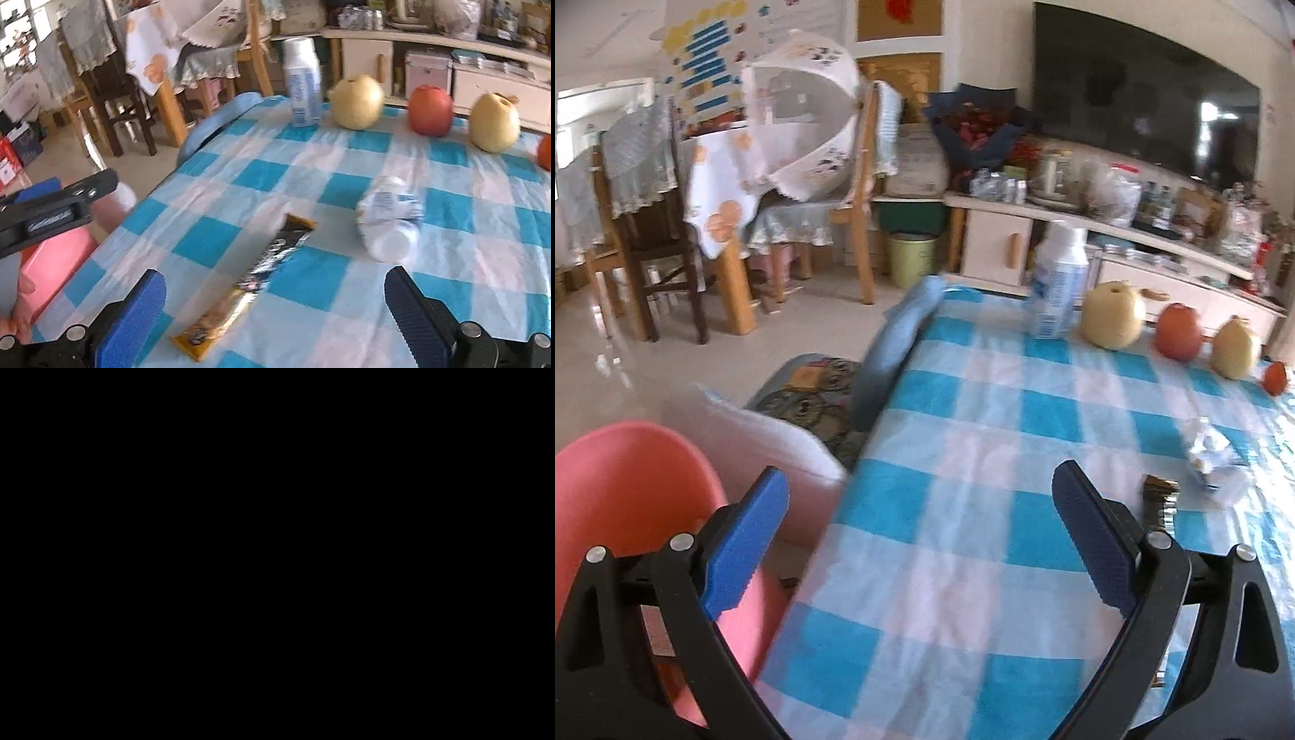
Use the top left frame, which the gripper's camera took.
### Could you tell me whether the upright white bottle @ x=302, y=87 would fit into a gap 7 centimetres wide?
Yes

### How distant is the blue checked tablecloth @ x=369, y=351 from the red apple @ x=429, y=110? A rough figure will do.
31 centimetres

